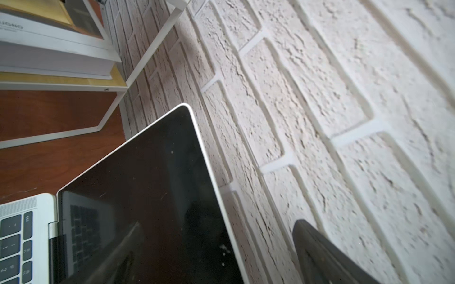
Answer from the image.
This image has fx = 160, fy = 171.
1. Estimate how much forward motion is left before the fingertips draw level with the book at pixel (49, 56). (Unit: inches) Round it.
About 6 in along the axis.
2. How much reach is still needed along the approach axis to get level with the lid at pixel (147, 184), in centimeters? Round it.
Close to 4 cm.
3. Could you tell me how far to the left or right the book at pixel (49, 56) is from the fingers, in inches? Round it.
Something like 8 in to the left.
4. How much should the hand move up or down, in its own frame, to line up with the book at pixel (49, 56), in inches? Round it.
Move 3 in up.
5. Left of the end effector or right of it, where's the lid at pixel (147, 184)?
Left!
